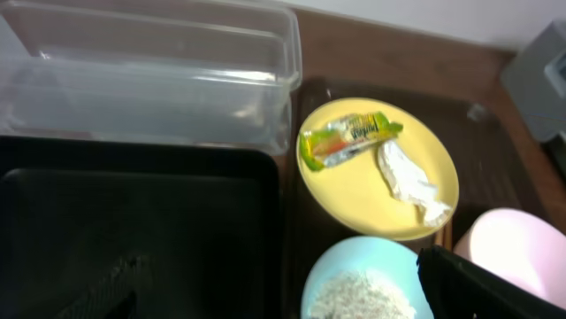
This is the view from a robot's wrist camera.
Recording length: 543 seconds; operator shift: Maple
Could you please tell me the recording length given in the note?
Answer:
The recording length is 543 seconds.
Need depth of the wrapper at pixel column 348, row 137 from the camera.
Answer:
It's about 13.3 inches away.
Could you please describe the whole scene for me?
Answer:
Several dishes, including a yellow plate, a light blue bowl and a pink bowl, sit near a dark tray on a brown surface. The yellow plate holds a colourful wrapper and a crumpled white item, and the blue bowl holds something pale and textured. A clear plastic container and a large black tray or bin are on the left, with dark gripper parts at the bottom edge.
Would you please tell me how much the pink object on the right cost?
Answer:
Can't tell from the photo
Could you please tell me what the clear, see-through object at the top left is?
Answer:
A clear plastic container
